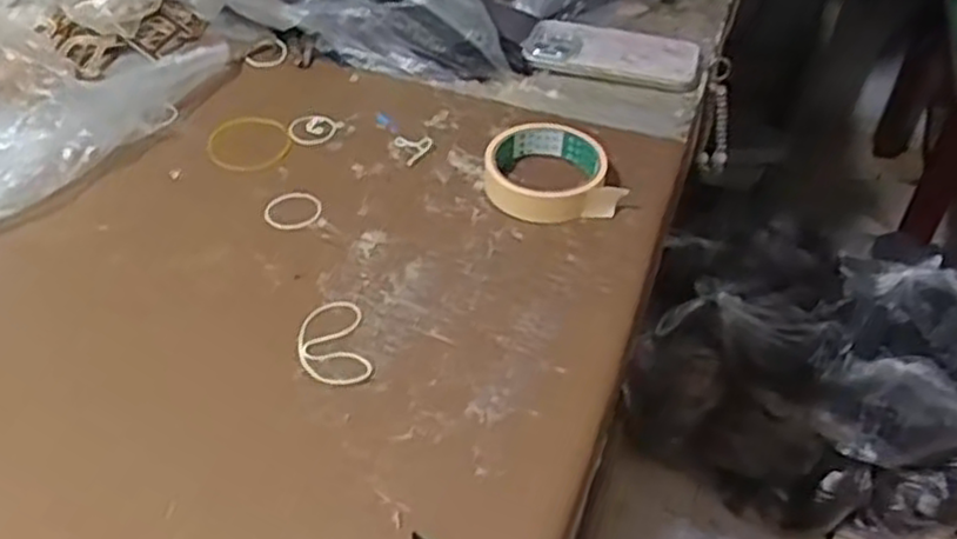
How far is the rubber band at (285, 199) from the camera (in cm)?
63.0
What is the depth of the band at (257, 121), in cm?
69.6
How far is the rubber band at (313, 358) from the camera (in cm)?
53.6
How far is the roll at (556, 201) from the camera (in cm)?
64.5
